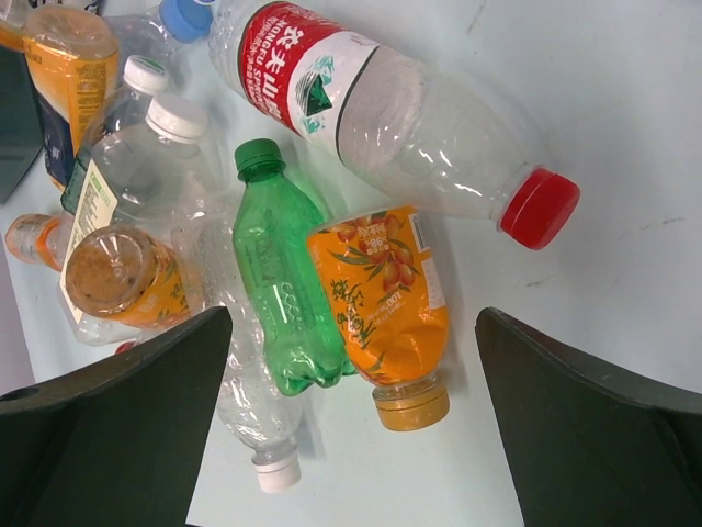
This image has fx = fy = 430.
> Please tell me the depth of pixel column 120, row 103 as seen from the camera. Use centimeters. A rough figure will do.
approx. 35 centimeters
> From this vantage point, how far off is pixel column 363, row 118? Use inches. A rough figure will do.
approx. 7 inches
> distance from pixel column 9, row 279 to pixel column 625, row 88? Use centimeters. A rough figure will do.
approx. 92 centimeters
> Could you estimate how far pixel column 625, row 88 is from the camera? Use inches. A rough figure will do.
approx. 7 inches
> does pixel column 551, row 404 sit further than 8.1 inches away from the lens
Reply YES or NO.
NO
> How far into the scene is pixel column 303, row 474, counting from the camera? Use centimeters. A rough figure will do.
approx. 34 centimeters
